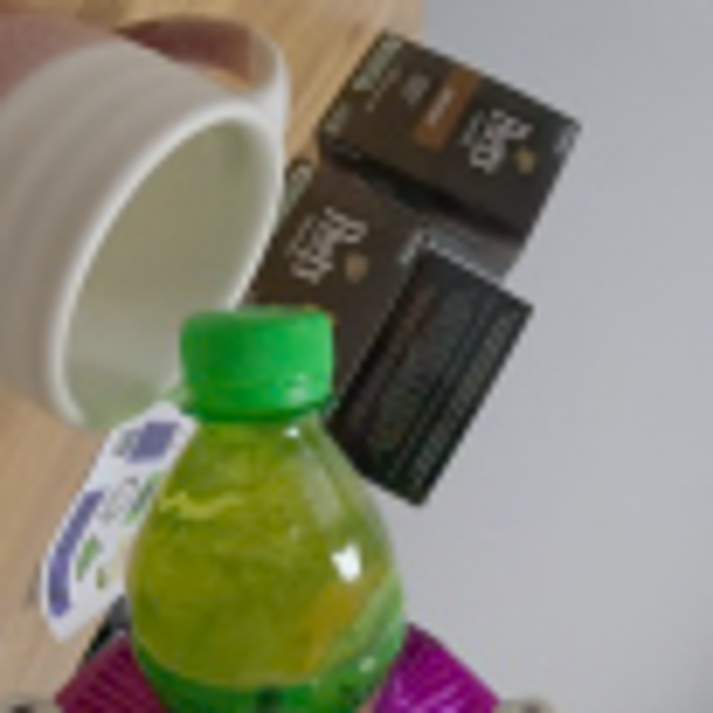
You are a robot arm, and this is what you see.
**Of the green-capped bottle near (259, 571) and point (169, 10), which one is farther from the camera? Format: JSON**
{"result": "point (169, 10)"}

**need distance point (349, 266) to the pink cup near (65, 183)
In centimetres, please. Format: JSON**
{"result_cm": 25.9}

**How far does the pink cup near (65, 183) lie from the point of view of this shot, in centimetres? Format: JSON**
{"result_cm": 8.1}

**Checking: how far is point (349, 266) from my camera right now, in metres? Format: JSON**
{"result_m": 0.335}

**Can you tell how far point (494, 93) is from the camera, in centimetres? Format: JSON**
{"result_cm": 35.0}

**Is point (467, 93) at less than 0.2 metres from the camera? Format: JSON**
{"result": false}

